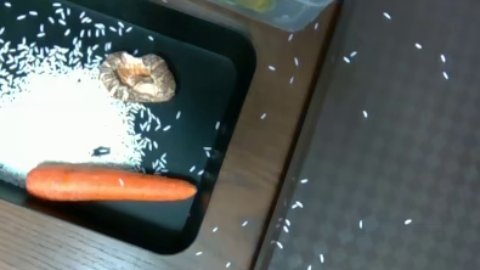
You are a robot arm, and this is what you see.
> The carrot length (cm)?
Roughly 13.5 centimetres
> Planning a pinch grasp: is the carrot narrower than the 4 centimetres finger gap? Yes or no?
Yes
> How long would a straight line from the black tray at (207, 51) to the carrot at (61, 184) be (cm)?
Roughly 16.9 centimetres
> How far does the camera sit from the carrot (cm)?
Roughly 31.9 centimetres
